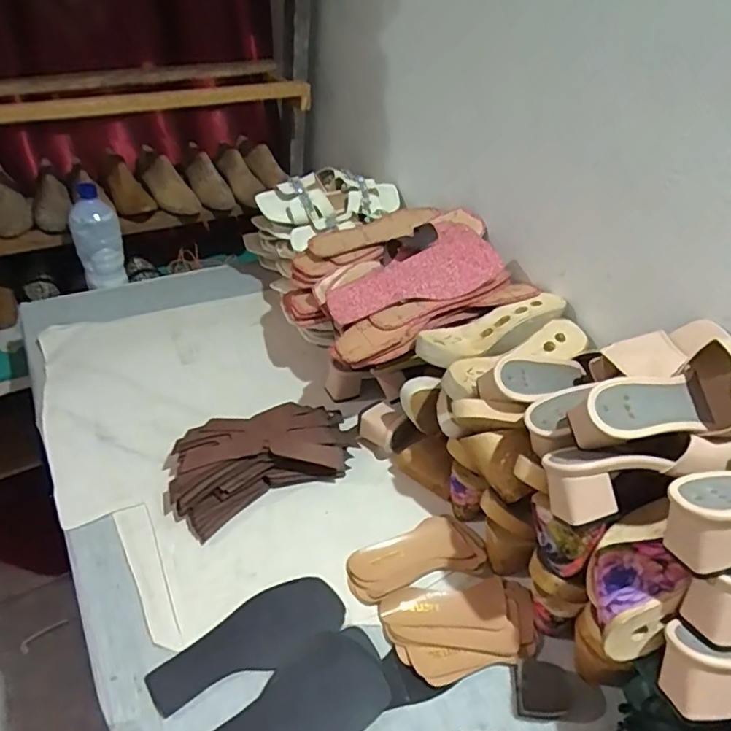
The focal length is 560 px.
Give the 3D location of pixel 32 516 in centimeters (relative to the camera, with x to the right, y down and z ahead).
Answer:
(-83.3, 37.9, 139.1)

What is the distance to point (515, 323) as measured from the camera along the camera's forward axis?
2.551ft

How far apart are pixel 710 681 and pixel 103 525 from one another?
2.162 ft

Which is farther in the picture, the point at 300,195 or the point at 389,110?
the point at 389,110

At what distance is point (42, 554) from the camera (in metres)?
1.370

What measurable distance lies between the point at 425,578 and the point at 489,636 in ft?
0.323

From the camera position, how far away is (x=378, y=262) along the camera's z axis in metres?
0.874

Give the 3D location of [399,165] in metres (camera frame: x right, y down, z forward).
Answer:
(0.064, -0.374, 1.042)

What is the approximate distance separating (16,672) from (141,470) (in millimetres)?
875

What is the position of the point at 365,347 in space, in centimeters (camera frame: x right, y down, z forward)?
(0.1, -2.5, 76.6)

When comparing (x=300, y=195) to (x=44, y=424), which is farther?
(x=300, y=195)

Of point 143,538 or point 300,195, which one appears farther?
point 300,195

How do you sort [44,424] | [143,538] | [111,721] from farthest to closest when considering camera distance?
[44,424] → [143,538] → [111,721]

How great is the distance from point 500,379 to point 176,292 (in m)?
0.701

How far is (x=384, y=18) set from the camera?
36.64 inches

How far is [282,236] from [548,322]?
0.513m

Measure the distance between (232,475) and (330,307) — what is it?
271 millimetres

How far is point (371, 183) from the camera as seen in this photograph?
3.412 ft

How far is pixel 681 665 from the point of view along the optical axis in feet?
1.491

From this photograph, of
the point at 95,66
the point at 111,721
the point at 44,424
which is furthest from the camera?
the point at 95,66

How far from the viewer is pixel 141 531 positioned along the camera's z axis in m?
0.703

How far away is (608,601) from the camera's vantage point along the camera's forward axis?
0.493m

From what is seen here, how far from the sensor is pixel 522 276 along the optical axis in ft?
2.813
